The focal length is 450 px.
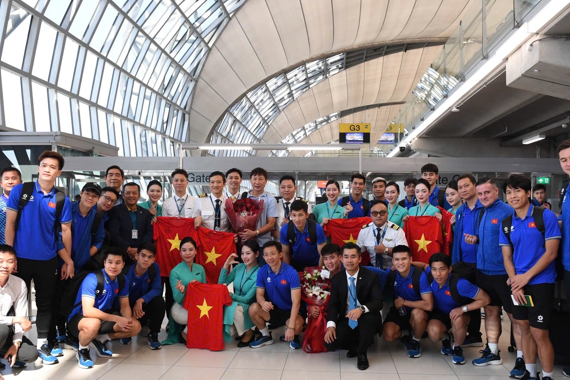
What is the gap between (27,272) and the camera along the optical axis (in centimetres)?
495

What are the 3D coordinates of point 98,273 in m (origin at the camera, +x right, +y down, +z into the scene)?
(-2.12, 0.96, 5.13)

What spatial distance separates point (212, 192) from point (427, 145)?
54.0 ft

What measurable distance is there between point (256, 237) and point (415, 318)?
2518 mm

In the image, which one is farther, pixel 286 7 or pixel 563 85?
pixel 286 7

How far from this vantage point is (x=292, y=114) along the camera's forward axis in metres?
45.6

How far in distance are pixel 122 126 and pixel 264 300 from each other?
15093mm

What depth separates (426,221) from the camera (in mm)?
6208

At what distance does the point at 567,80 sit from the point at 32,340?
33.2 ft

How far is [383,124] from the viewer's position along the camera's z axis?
6184 cm

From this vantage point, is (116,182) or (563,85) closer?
(116,182)

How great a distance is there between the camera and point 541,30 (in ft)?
26.3

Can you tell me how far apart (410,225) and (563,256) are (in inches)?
96.5

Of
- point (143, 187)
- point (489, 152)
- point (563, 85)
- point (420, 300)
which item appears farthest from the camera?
point (489, 152)

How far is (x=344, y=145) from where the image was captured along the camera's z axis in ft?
37.4

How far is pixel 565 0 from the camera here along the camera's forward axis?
6.83 m

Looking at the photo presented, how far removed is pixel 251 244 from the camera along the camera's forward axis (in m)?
5.80

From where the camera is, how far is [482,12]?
1075 centimetres

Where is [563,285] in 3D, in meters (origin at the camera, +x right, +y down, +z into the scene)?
(2.86, 0.98, 4.44)

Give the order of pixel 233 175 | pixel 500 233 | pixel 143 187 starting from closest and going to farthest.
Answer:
pixel 500 233
pixel 233 175
pixel 143 187

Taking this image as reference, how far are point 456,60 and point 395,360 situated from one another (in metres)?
10.9

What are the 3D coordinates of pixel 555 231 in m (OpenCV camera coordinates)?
(2.48, 0.38, 3.98)
